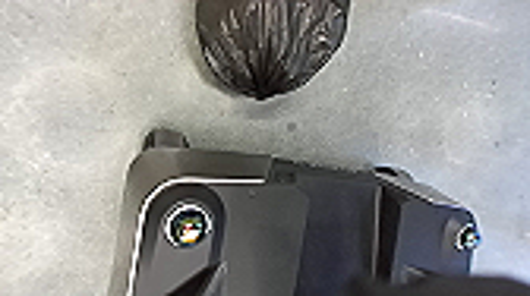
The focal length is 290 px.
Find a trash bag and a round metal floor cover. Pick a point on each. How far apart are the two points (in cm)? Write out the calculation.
Trash bag: at (272, 39), depth ≈ 43.9 cm
Round metal floor cover: at (187, 222), depth ≈ 33.6 cm
Offset across the image ≈ 27.5 cm
Depth offset = 43.9 - 33.6 = 10.3 cm
Straight-line distance = √(offset across the image² + depth offset²) = √(27.5² + 10.3²) = 29.4 cm
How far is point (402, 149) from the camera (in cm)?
88.0
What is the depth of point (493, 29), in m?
0.930
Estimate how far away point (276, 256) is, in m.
0.403
